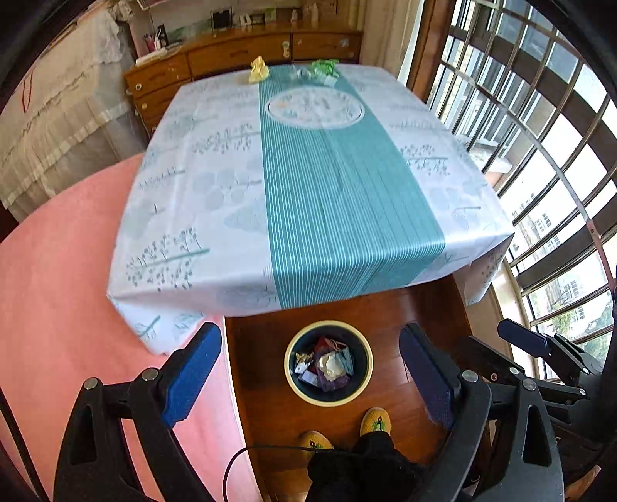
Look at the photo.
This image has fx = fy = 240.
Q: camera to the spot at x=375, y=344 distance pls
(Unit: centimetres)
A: 84.1 centimetres
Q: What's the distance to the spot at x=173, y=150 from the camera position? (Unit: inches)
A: 13.9 inches
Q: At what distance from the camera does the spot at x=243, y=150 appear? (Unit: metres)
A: 0.345 metres
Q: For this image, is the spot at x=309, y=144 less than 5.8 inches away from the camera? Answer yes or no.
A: no
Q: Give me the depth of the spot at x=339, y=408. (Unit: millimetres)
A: 737 millimetres
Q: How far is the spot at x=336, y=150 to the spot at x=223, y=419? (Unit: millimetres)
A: 546 millimetres
